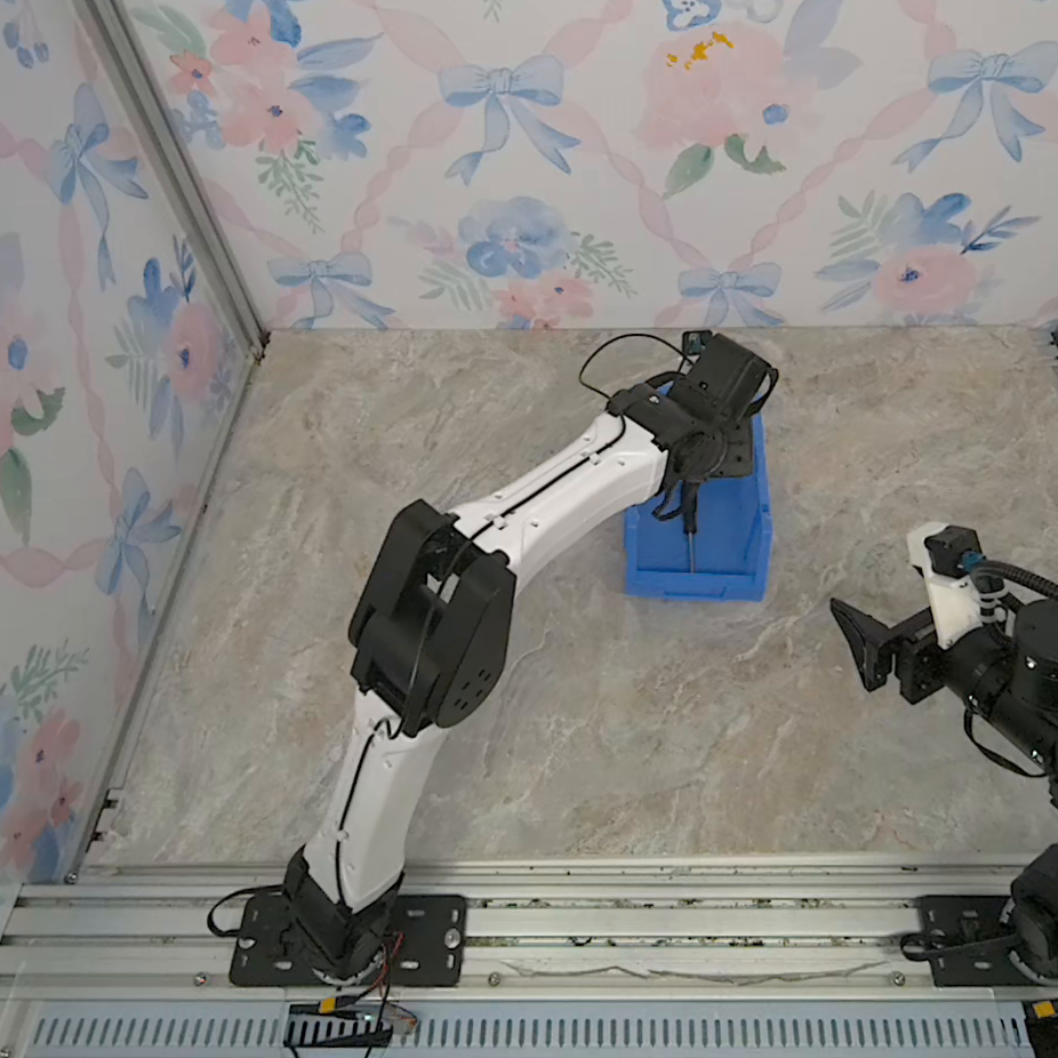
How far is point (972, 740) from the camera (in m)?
0.669
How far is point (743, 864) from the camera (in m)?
0.821
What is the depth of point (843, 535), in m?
1.022
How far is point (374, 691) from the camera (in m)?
0.577
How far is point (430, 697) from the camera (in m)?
0.540
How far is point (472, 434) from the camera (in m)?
1.118
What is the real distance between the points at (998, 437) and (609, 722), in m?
0.629
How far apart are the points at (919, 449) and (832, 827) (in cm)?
48.8
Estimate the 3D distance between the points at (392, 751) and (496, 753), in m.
0.311
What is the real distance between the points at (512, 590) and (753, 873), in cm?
48.0
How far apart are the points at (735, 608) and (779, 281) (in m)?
0.479
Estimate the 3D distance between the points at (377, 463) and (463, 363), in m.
0.193
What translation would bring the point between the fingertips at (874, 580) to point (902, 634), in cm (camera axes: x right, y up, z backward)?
-0.8, -2.4, 9.8
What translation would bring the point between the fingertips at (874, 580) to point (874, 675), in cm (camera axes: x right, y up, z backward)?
-2.5, -6.1, 8.0
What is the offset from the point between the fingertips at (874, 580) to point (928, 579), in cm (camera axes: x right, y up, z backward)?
0.7, 2.1, 11.1
